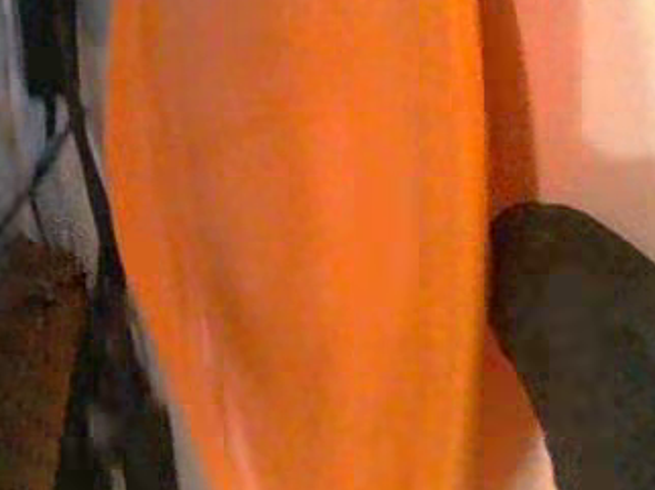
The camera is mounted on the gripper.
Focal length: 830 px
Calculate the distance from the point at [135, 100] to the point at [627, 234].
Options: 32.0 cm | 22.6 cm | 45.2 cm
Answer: 22.6 cm
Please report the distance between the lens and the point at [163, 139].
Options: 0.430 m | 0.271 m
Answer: 0.271 m
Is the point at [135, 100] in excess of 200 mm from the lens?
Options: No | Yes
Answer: Yes
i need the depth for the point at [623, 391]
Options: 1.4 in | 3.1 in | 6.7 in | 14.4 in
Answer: 3.1 in
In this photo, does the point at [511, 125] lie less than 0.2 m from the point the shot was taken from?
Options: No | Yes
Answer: Yes
